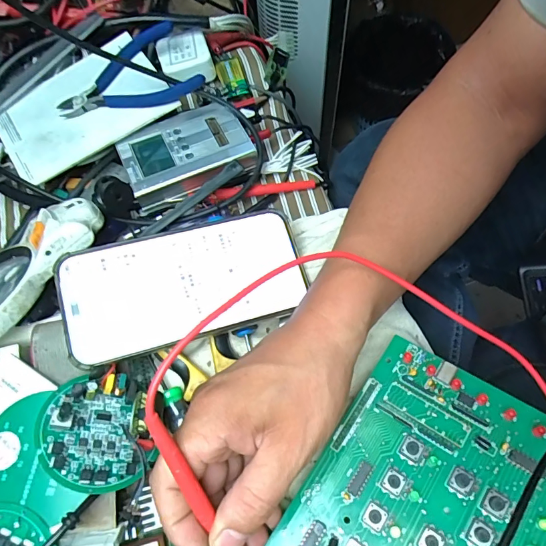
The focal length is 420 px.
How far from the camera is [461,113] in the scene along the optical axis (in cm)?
28.5

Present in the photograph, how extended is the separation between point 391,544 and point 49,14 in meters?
0.460

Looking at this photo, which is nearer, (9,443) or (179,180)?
(9,443)

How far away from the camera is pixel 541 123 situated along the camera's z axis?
0.297m

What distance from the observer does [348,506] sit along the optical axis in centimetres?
23.8

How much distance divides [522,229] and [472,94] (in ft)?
0.565

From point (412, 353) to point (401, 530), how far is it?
0.338ft

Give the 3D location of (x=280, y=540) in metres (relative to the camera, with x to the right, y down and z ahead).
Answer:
(0.004, 0.154, 0.237)

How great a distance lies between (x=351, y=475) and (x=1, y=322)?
23.6 centimetres

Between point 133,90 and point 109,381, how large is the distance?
23.0 cm

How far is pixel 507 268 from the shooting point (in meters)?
0.427

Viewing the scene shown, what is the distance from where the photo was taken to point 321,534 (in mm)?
233

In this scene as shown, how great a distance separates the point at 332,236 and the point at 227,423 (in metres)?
0.173

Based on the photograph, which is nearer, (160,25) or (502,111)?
(502,111)

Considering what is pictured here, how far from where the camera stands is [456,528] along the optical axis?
0.731 ft

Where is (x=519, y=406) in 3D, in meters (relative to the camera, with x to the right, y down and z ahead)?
(0.148, 0.080, 0.247)

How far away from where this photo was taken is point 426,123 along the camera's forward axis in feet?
0.958

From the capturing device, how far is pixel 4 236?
1.176 ft

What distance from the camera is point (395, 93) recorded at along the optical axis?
37.73 inches

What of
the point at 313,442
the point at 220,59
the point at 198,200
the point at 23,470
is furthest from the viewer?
the point at 220,59

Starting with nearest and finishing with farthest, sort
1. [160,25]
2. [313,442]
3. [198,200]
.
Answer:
[313,442], [198,200], [160,25]

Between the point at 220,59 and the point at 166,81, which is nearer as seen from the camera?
the point at 166,81

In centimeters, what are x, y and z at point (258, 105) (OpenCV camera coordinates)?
(-1.3, -15.7, 39.5)
